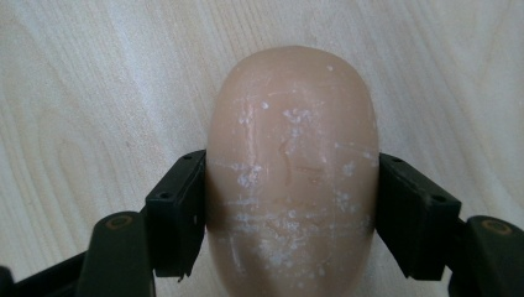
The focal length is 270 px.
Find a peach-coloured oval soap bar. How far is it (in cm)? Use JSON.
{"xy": [292, 165], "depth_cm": 6.9}
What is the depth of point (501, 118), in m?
0.11
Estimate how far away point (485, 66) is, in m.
0.10
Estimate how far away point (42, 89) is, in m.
0.10
